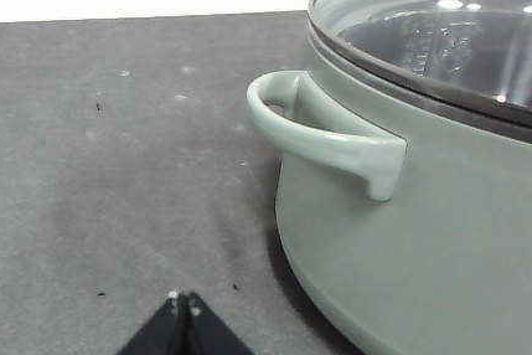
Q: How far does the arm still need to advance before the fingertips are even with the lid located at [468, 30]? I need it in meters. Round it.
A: 0.22 m in the pointing direction.
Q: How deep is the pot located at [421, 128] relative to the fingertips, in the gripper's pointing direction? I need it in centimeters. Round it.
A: 7 cm ahead.
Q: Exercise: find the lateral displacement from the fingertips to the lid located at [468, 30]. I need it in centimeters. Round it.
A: Should be 16 cm to the right.
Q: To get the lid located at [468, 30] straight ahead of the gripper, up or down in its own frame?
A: To aim directly at the lid located at [468, 30], the end effector must shift, in its own frame, up.
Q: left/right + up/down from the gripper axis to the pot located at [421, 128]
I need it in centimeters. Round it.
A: Move 8 cm to the right and 3 cm up.
